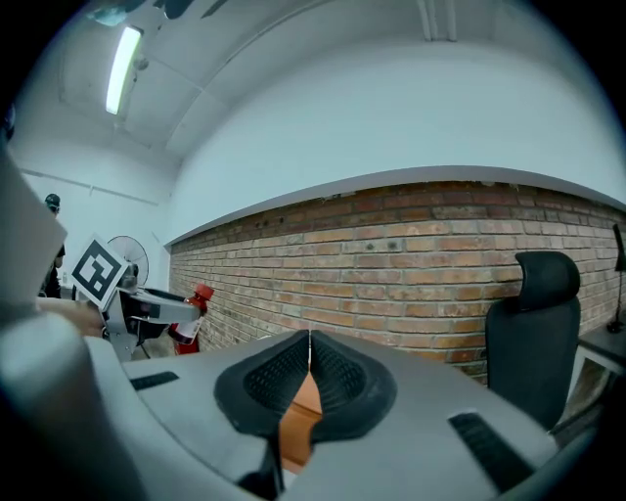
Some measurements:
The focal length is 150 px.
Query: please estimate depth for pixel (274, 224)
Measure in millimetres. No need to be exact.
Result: Approx. 777 mm
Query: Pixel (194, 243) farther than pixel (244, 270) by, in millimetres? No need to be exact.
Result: Approx. 472 mm
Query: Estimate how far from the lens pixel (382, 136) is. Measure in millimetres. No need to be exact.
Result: Approx. 400 mm
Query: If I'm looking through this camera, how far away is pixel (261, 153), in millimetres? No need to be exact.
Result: Approx. 683 mm
